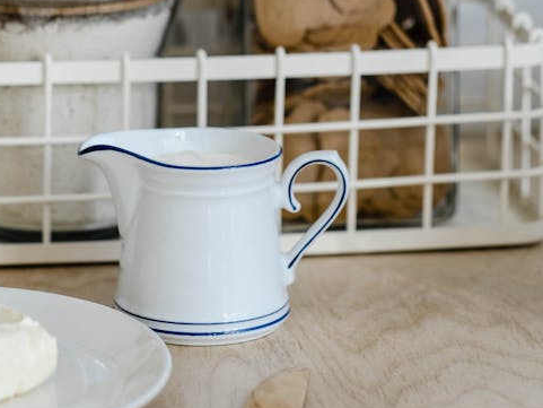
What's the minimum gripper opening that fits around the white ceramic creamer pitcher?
about 9.8 cm
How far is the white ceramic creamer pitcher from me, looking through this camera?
about 84.6 cm
